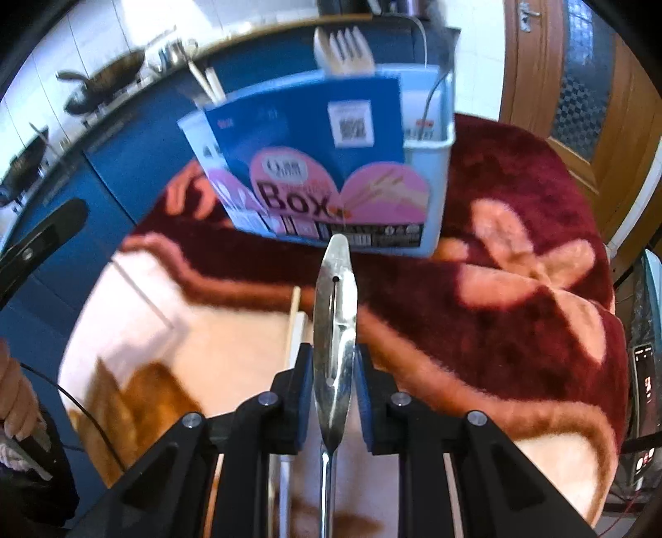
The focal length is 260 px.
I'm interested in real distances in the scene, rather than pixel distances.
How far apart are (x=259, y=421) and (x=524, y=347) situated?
151 millimetres

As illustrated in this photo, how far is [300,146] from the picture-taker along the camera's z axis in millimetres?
120

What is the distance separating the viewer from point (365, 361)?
0.103 meters

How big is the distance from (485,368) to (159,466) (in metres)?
0.157

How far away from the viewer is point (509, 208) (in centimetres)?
17.8

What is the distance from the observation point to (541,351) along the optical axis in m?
0.116

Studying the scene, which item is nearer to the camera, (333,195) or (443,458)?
(443,458)

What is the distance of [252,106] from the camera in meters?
0.107

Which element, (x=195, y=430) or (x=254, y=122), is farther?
(x=254, y=122)

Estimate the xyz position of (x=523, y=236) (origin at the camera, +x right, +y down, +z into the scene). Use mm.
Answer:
(166, -43, 170)

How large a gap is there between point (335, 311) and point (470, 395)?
0.295 feet

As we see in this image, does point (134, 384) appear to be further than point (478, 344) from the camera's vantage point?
Yes

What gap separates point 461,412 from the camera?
0.113m

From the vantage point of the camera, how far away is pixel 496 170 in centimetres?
21.0

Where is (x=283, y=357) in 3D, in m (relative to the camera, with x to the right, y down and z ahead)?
(-0.029, 0.043, 0.149)

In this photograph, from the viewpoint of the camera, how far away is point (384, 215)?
0.481 feet

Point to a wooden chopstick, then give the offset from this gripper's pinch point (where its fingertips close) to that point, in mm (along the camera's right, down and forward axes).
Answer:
(292, 321), offset (-26, -15, 29)

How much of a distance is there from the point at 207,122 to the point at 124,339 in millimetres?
205
